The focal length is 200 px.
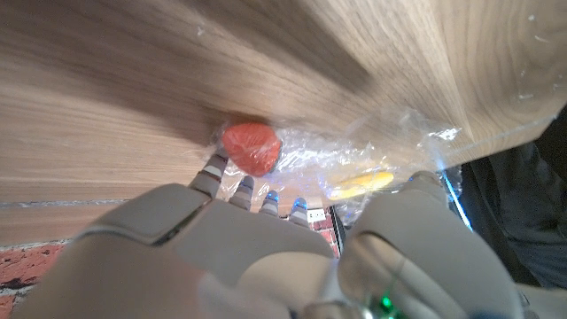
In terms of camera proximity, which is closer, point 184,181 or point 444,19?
point 444,19

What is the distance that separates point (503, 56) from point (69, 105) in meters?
0.304

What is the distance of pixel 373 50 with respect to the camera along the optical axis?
124 mm

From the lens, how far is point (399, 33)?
0.115m

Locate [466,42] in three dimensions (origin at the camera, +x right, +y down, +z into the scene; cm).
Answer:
(12.2, -7.8, 13.4)

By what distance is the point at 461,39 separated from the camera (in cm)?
13.0

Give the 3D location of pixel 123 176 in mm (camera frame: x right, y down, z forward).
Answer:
(-170, 10, 205)

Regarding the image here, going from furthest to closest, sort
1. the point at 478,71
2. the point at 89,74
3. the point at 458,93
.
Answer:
1. the point at 458,93
2. the point at 478,71
3. the point at 89,74

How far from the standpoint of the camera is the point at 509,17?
4.81 inches

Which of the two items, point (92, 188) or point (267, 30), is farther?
point (92, 188)

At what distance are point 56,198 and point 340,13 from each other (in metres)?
0.320

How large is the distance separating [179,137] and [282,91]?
0.306 ft

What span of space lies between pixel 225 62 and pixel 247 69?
1.3cm

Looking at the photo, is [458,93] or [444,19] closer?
[444,19]

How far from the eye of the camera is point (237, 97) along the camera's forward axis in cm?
13.6

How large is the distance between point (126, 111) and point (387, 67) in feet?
0.582

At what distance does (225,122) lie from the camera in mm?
157

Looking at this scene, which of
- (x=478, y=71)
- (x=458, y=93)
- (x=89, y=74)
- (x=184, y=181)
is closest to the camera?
(x=89, y=74)

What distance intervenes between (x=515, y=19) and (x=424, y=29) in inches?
2.51

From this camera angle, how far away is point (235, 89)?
12.8 cm

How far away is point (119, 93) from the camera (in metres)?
0.112

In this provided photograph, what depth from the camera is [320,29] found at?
0.338 ft

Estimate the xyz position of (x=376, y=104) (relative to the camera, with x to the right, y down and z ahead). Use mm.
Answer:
(82, -53, 181)
